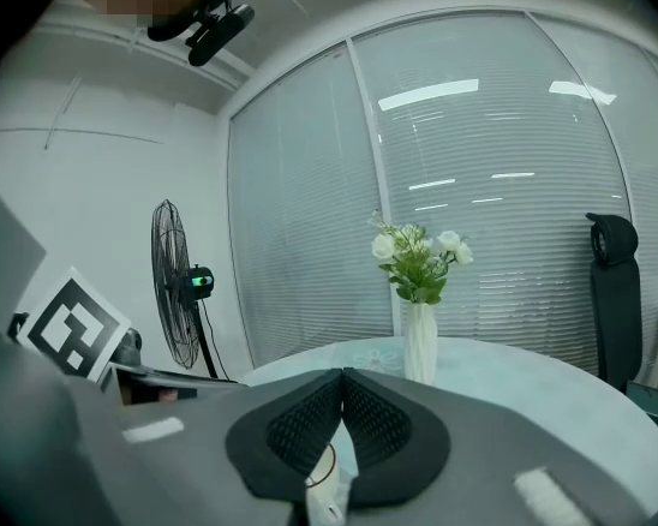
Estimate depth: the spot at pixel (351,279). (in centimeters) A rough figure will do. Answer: 77 cm
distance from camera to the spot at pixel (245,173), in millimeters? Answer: 1132 mm
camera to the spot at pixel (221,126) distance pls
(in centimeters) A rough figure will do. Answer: 130 cm
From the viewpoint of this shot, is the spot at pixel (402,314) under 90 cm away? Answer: yes
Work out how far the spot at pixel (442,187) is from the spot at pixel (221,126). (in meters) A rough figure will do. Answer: 1.80 m
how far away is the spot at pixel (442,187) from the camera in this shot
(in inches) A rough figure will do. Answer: 22 in
